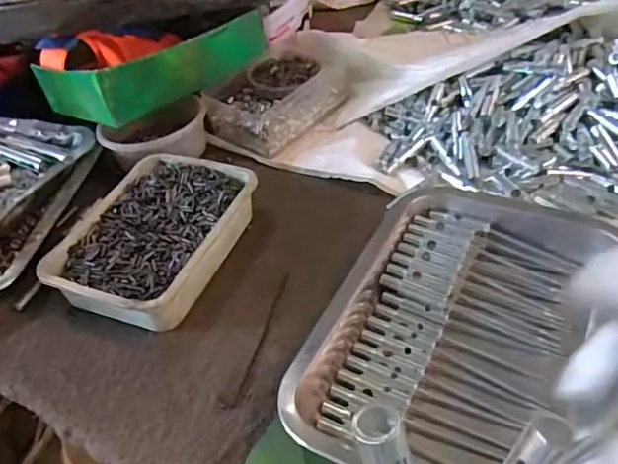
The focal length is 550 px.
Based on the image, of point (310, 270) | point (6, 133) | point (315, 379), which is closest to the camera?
point (315, 379)

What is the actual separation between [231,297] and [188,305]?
0.129 feet

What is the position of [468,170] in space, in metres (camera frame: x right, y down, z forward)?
(0.151, -0.058, 0.519)

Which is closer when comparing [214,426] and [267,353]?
[214,426]

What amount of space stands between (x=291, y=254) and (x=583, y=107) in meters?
0.314

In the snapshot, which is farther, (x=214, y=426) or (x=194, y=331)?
(x=194, y=331)

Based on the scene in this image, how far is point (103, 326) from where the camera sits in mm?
443

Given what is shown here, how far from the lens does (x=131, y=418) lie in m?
0.378

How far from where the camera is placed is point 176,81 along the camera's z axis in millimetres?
575

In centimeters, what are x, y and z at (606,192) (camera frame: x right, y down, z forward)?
(26.1, -3.5, 48.1)

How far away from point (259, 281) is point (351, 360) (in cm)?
12.5

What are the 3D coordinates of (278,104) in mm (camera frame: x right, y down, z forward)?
(-33, -139, 595)

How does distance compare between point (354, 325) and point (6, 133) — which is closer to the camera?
point (354, 325)

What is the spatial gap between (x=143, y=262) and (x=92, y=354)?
80 millimetres

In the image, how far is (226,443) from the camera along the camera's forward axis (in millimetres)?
360

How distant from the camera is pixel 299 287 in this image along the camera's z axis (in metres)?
0.462

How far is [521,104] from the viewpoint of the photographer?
1.763 feet

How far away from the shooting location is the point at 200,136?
58.0 centimetres

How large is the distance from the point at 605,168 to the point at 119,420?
46.0 centimetres

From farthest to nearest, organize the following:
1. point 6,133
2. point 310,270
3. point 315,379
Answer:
point 6,133, point 310,270, point 315,379

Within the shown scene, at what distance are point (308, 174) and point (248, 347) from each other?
21.3cm

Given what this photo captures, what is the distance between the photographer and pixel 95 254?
0.454 m

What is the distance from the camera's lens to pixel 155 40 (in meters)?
0.607
